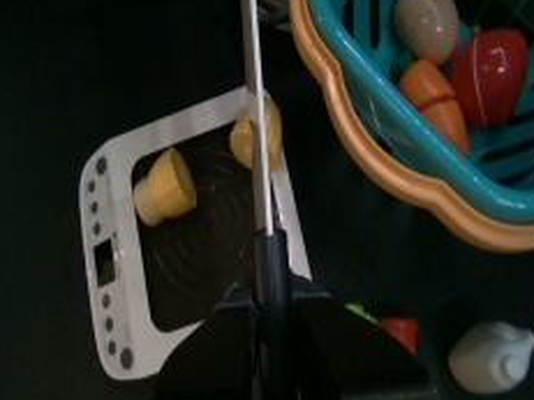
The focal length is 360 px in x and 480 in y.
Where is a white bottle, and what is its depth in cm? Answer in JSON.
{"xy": [493, 357], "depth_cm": 23.6}
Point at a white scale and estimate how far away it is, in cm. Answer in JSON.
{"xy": [130, 345], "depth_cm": 29.0}
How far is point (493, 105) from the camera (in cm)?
27.9
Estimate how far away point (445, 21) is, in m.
0.293
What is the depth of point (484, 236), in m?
0.188
